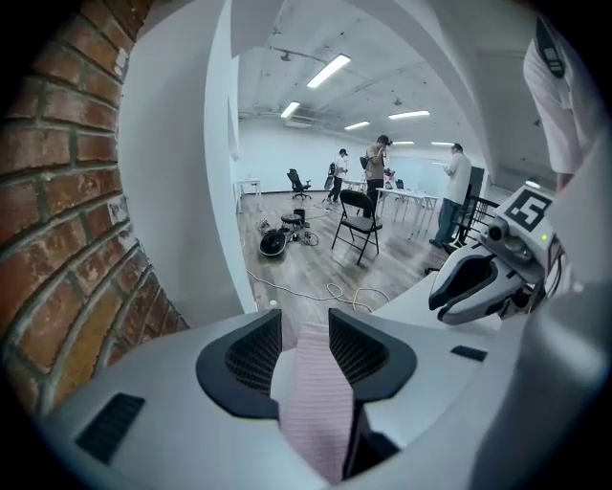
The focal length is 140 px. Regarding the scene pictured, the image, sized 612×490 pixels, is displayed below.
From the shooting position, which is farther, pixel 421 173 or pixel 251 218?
pixel 421 173

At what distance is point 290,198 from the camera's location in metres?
4.635

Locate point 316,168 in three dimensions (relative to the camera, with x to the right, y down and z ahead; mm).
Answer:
(376, -2752, 5154)

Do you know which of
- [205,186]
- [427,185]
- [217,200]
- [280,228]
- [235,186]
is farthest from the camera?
[427,185]

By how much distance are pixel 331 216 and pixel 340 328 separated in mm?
3076

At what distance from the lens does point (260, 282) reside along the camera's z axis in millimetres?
1275

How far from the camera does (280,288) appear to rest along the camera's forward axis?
1223mm

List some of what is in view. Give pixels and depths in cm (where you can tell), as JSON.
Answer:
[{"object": "folding chair", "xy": [360, 219], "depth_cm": 168.1}, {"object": "pink cloth", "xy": [316, 392]}]

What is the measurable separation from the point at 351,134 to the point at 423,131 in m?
2.709

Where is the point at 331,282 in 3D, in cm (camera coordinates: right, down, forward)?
(23.4, 39.0, 129.8)

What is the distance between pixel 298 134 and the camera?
4544 millimetres

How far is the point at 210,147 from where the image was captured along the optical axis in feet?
0.778

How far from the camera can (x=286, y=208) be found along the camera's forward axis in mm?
3584

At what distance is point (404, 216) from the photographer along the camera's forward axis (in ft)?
10.148

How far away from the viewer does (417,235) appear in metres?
2.265

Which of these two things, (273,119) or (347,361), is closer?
(347,361)

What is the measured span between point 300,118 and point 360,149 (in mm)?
2692

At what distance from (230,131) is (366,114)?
4.597m
